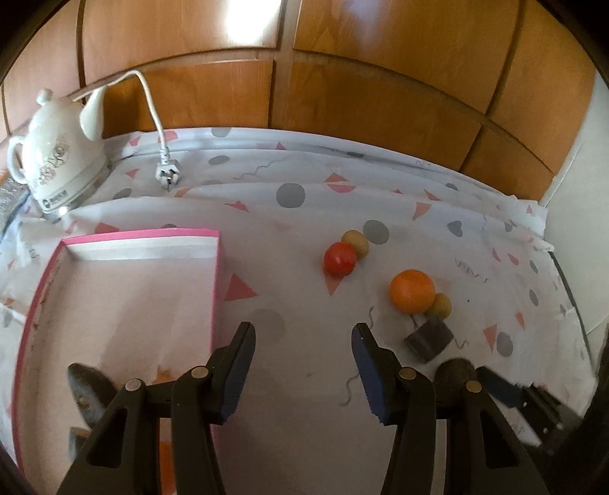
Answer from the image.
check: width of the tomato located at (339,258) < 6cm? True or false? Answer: True
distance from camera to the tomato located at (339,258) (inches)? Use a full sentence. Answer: Looking through the camera, the tomato located at (339,258) is about 7.4in away.
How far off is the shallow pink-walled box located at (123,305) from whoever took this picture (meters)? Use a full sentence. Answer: The z-distance from the camera to the shallow pink-walled box located at (123,305) is 0.144m.
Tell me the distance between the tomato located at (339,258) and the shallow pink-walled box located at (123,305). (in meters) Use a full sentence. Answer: The shallow pink-walled box located at (123,305) lies at a distance from the tomato located at (339,258) of about 0.181m.
